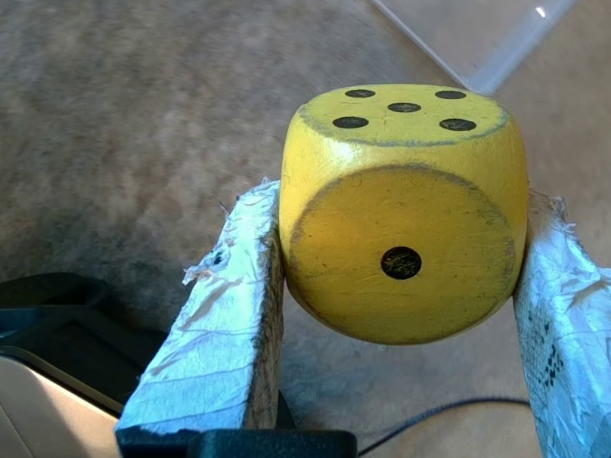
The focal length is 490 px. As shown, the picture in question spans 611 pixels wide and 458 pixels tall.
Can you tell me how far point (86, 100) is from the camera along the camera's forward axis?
52.2 cm

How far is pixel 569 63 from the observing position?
1.502 feet

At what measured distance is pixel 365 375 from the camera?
55.9 cm

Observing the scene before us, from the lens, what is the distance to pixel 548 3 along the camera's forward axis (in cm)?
44.7

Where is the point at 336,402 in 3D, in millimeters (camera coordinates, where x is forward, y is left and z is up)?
(571, -37, -204)

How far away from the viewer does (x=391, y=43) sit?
0.47m

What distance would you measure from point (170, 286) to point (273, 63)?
266mm

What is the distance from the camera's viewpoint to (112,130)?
0.53 metres

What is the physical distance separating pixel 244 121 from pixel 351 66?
0.398ft

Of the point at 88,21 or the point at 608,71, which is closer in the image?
the point at 608,71

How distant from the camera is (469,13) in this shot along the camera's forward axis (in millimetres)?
459

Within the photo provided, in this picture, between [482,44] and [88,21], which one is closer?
[482,44]

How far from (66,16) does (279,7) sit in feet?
0.69

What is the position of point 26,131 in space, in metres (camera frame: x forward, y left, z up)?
(0.537, 0.288, 0.102)

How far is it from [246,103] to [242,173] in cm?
7.1

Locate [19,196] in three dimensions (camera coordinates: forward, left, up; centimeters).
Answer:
(55.5, 30.5, 3.5)

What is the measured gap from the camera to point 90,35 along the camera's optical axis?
506mm

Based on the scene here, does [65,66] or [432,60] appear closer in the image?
[432,60]

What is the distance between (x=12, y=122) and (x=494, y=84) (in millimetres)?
496

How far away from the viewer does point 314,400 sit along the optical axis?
1.879ft

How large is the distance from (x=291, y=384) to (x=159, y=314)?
0.17m
